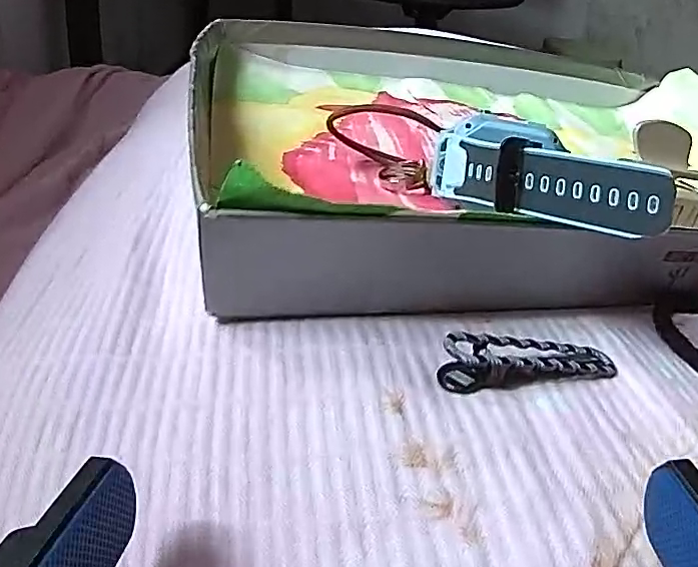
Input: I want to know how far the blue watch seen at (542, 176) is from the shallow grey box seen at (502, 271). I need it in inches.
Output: They're about 1.3 in apart.
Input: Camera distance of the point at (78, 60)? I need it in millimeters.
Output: Approximately 974 mm.
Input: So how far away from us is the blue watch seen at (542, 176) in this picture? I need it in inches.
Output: That's 6.5 in.
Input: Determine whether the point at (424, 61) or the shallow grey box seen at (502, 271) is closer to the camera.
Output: It's the shallow grey box seen at (502, 271).
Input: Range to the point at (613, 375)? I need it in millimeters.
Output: 168 mm.
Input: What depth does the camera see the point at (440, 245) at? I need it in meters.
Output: Around 0.173 m.
